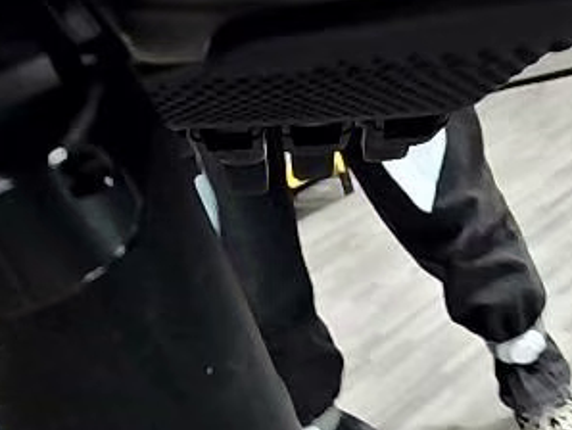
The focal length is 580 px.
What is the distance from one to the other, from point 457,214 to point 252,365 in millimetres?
604

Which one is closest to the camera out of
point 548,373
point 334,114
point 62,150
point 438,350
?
point 62,150

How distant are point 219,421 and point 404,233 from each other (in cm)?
61.1

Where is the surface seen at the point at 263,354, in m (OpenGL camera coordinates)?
(-0.003, -0.018, -0.073)

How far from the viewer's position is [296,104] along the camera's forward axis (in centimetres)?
7.2

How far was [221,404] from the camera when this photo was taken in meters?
0.064

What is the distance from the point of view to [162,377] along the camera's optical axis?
0.195 feet

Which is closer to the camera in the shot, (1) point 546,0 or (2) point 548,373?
(1) point 546,0

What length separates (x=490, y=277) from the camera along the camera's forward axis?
679 mm

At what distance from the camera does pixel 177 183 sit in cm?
6.2

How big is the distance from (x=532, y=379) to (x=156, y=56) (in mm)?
770

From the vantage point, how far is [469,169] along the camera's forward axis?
648 millimetres

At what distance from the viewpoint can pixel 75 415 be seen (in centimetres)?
5.8

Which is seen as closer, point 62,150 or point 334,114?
point 62,150

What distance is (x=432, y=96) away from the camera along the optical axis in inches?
2.84

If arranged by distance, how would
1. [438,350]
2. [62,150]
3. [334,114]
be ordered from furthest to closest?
1. [438,350]
2. [334,114]
3. [62,150]

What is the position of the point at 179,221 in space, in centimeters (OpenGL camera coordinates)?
(-1.1, -0.1, -6.1)

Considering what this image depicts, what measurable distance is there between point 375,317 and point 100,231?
51.78 inches

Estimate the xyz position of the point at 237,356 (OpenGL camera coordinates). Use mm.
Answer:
(-6, -17, -66)

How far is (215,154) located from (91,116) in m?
0.066

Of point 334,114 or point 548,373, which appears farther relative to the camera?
point 548,373

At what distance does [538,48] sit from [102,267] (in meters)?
0.048

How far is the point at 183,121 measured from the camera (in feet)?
0.242
